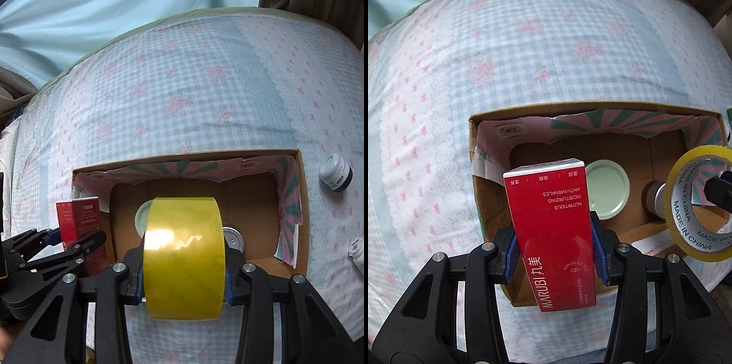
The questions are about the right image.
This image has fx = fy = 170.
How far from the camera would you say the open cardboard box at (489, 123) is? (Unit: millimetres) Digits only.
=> 130
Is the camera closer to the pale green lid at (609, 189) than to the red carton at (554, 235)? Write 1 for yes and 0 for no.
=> 0
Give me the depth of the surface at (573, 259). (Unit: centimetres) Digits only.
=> 8.9
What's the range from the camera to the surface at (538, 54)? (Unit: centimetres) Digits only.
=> 20.8
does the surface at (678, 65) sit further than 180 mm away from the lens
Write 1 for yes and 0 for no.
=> 1
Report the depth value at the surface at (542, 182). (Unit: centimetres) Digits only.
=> 8.1
